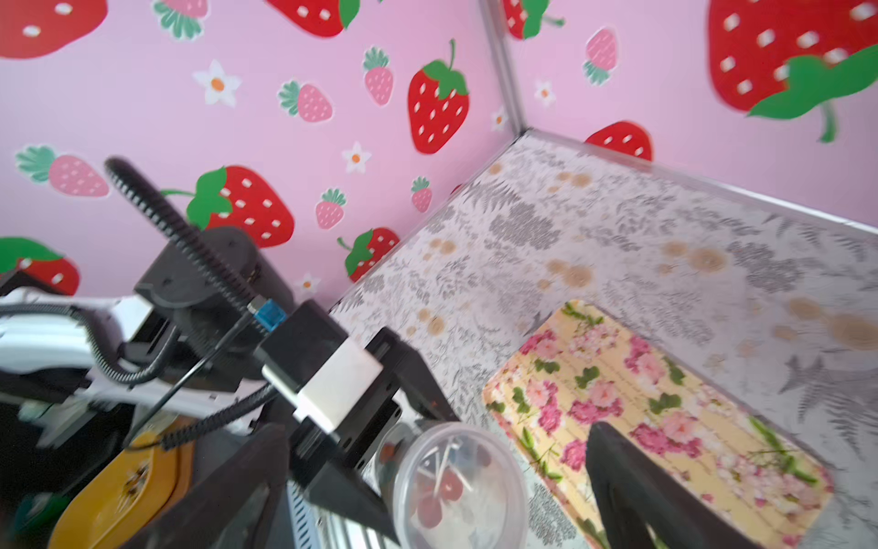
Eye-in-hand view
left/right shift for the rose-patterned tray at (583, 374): right by 21 cm
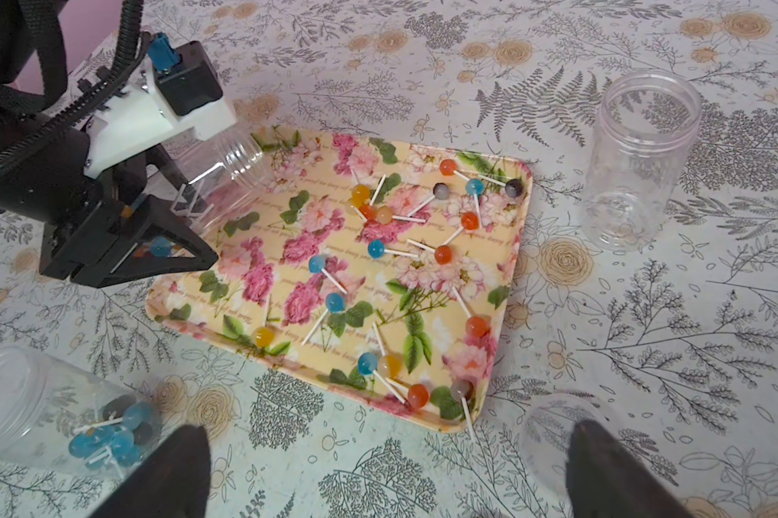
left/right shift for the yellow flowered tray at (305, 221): left by 8 cm
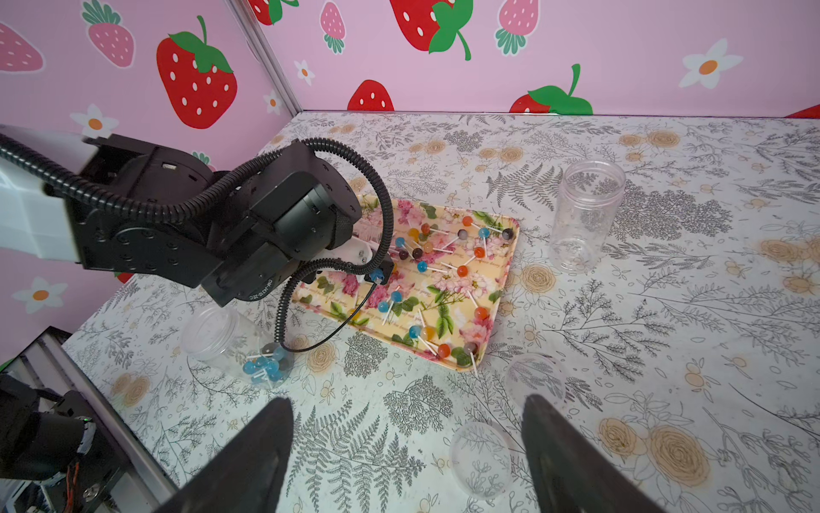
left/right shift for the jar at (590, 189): right by 19 cm
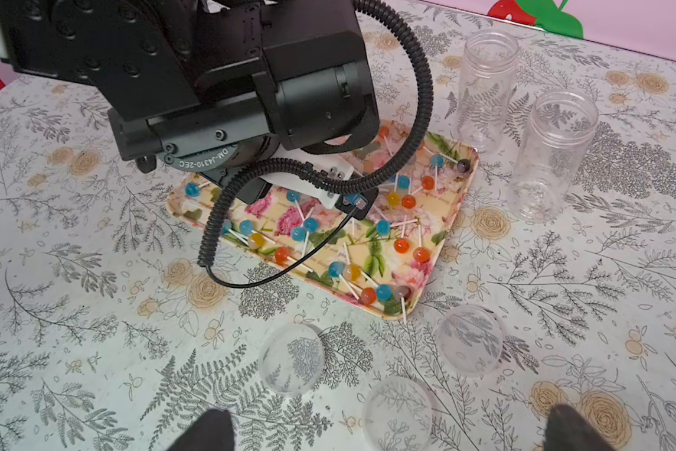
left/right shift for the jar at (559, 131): right by 15 cm
